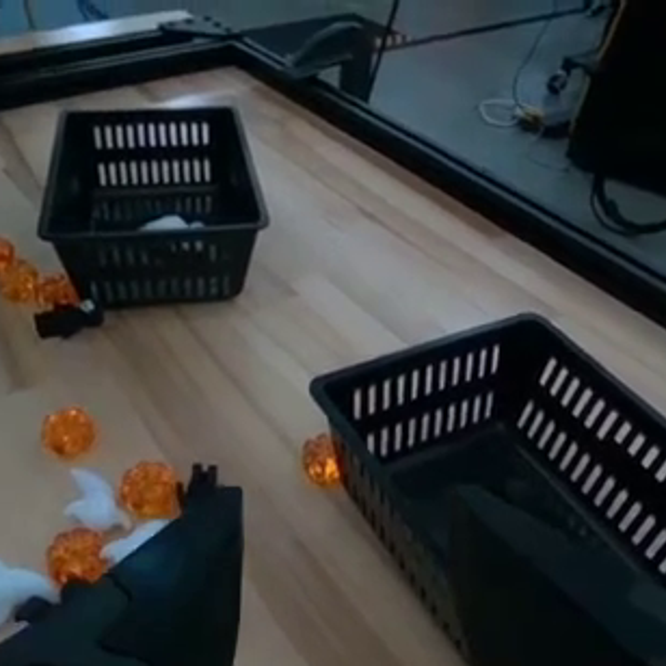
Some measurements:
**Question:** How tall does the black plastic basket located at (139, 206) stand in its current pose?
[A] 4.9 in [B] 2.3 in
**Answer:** [B]

